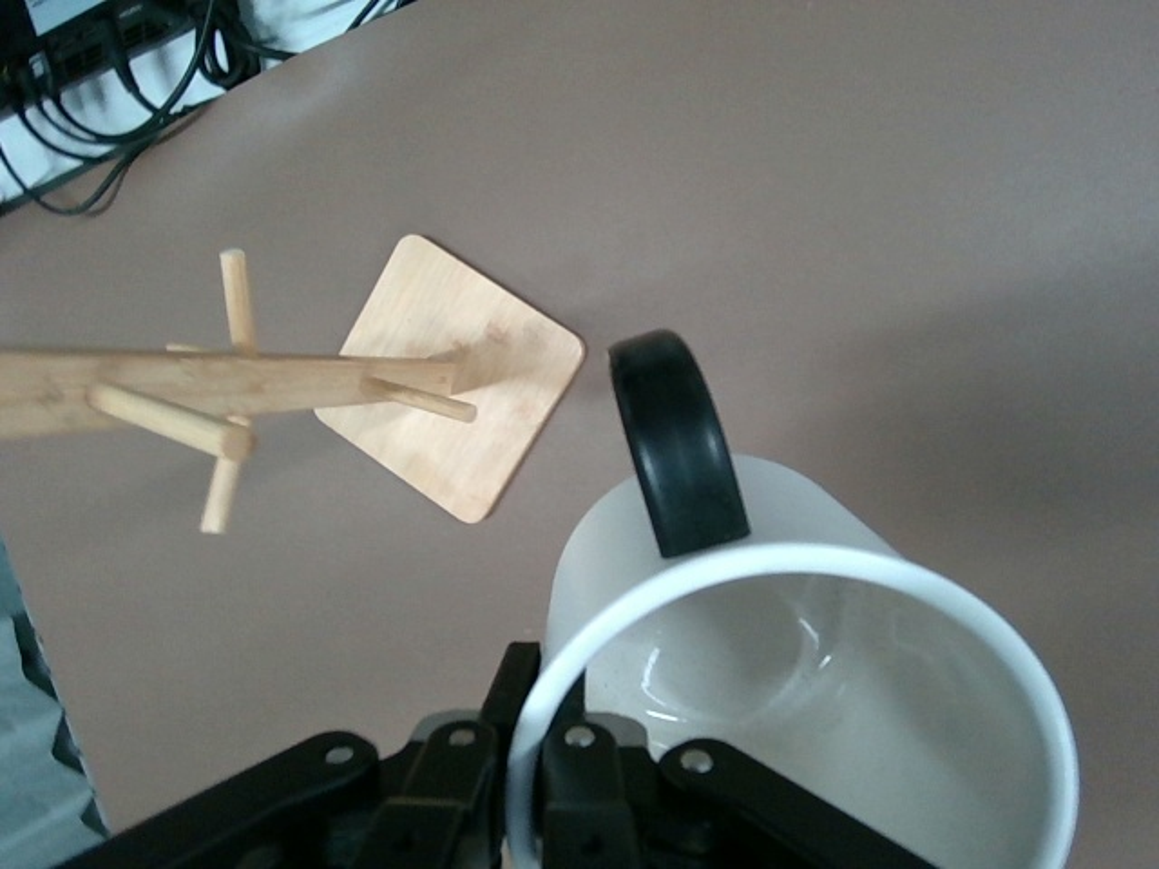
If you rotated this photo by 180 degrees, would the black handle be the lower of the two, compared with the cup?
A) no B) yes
B)
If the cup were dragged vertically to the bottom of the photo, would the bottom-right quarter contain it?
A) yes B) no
A)
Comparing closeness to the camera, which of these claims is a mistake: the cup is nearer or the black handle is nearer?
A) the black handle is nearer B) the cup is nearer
B)
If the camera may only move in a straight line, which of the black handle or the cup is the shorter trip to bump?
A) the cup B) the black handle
B)
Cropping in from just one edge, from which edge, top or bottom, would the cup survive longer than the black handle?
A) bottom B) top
B)
